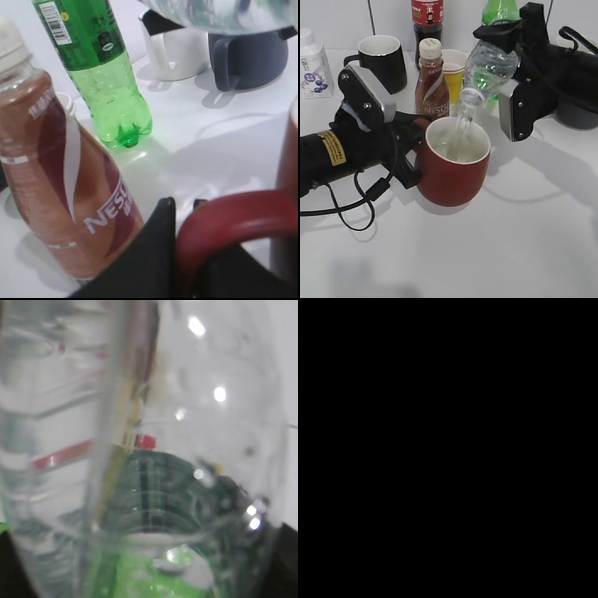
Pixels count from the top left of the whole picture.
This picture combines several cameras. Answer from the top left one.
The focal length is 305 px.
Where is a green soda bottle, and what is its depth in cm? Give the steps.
Position in the image: (95, 69)
Edges: (71, 78), (127, 52)
Span in the image = √((127 − 71)² + (78 − 52)²) = 62 px
Physical span ≈ 5.5 cm
Depth = focal length × physical span ÷ span in the image = 305 × 5.5 ÷ 62 = 27.1 cm
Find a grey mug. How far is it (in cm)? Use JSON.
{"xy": [248, 56], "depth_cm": 31.9}
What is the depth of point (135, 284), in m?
0.07
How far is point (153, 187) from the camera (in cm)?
25.6
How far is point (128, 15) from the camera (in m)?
0.51
